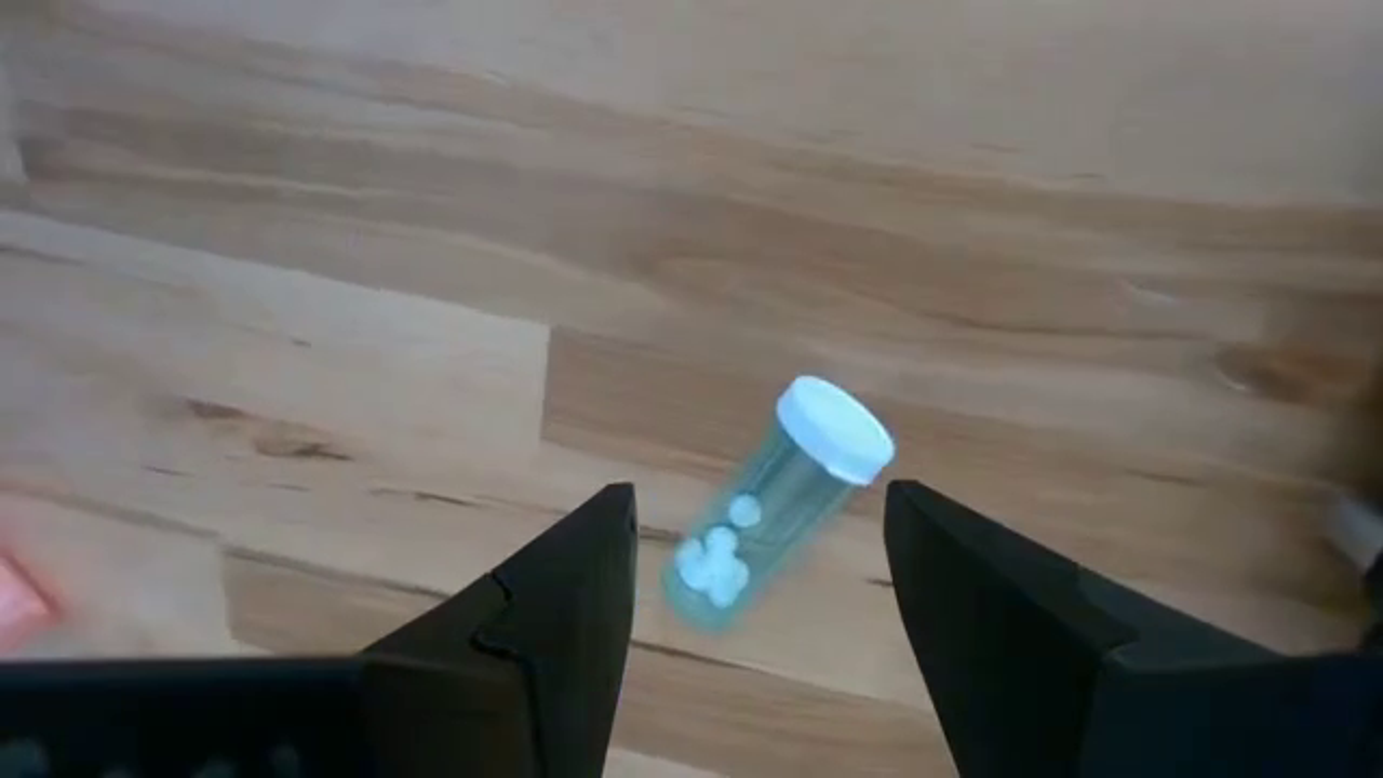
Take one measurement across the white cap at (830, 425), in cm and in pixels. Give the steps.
Physical size: about 2.7 cm
Edge pixels: (789, 389), (880, 469)
Size in the image = sqrt((880 - 789)^2 + (469 - 389)^2) = 121 px
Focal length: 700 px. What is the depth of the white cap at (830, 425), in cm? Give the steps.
Depth = focal length * physical size / size in the image = 700 * 2.7 / 121 = 15.6 cm
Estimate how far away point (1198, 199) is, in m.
0.141
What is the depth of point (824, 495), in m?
0.172
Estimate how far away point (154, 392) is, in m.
0.199
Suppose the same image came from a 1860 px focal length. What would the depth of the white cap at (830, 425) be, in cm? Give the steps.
Depth = focal length * physical size / size in the image = 1860 * 2.7 / 121 = 41.5 cm
